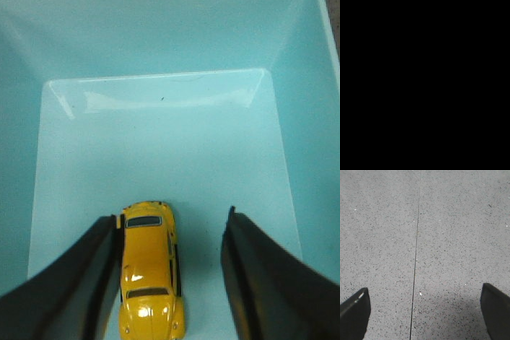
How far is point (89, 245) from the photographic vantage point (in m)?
0.095

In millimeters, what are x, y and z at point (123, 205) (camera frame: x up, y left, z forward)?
(-30, 39, 300)

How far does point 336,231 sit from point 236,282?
0.511 ft

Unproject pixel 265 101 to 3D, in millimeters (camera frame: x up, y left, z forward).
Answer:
(63, -88, 325)

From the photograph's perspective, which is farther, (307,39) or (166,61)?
(166,61)

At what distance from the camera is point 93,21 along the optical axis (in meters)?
0.263

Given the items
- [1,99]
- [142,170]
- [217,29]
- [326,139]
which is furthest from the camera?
[142,170]

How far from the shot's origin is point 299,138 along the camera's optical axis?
11.01 inches

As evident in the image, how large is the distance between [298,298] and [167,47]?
261 millimetres

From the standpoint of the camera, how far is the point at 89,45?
0.289m

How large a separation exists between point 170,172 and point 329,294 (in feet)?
0.785

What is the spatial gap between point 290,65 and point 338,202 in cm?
12.1

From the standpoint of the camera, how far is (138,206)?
0.279 metres

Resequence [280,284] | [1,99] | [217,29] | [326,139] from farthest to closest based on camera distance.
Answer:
1. [217,29]
2. [1,99]
3. [326,139]
4. [280,284]

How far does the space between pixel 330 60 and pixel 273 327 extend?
19.9 centimetres

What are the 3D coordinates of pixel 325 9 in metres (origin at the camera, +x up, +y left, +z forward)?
(0.107, -0.103, 0.234)

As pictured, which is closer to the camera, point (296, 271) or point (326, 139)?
point (296, 271)

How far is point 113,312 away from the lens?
272 millimetres

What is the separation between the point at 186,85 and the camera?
0.331 metres

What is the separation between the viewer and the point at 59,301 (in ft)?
0.229

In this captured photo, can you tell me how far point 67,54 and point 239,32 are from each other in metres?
0.145

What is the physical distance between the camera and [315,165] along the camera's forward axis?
256mm
